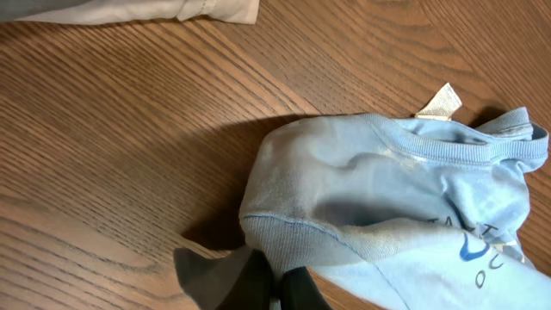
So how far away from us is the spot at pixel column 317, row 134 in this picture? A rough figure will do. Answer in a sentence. The camera's distance to the spot at pixel column 317, row 134 comes out to 206 millimetres.
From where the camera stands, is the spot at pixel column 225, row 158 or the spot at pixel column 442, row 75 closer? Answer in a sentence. Depth-wise, of the spot at pixel column 225, row 158 and the spot at pixel column 442, row 75, the nearer is the spot at pixel column 225, row 158.
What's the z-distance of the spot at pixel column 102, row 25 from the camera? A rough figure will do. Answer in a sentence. The estimated depth of the spot at pixel column 102, row 25 from the camera is 175 millimetres.
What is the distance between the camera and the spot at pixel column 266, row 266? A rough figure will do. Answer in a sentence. The spot at pixel column 266, row 266 has a depth from the camera of 75 millimetres.
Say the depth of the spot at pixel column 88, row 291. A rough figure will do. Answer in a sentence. Seen from the camera, the spot at pixel column 88, row 291 lies at a depth of 191 millimetres.
